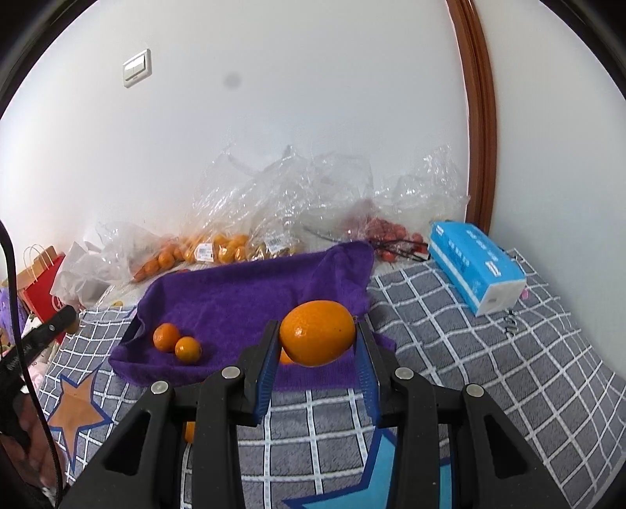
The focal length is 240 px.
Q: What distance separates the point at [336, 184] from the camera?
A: Roughly 339 mm.
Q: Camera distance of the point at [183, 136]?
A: It's about 424 mm away.
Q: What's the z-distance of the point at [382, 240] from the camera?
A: 419 mm, roughly.
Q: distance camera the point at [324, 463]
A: Roughly 155 mm.
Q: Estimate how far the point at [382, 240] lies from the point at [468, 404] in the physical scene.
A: Best guess: 380 mm.
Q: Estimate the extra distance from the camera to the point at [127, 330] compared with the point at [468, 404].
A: Roughly 212 mm farther from the camera.
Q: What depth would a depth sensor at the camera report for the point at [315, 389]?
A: Maybe 224 mm.
